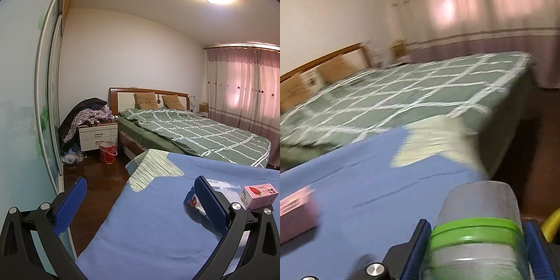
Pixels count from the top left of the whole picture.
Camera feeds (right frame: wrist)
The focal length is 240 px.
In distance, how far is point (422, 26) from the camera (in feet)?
10.131

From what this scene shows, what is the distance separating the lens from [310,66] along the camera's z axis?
7.981 ft

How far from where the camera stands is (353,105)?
1677 mm

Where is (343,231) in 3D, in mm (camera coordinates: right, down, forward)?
(-98, 106, 260)

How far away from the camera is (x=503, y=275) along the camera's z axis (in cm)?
7.9

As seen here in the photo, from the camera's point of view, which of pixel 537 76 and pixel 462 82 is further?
pixel 537 76

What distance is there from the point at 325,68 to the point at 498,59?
1891 millimetres

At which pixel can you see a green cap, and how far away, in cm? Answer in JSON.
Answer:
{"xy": [473, 231], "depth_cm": 9.4}

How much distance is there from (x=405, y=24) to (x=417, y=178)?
134.05 inches

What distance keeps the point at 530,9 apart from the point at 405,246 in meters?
2.917

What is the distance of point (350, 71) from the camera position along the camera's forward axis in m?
2.616

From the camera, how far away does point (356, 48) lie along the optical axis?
2.931 metres

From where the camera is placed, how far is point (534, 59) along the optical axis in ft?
7.928

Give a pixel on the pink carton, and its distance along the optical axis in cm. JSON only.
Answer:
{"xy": [284, 225], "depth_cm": 26.6}

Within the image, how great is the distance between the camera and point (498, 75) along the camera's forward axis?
131.3cm

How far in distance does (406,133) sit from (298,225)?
0.229 metres

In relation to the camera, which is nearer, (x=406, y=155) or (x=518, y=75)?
(x=406, y=155)

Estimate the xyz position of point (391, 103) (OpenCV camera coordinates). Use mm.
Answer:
(-173, -212, 1366)

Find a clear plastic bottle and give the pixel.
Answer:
(478, 261)

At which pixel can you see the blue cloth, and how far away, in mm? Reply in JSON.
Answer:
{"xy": [346, 192], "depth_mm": 327}

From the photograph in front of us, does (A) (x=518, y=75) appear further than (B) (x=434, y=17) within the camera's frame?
No
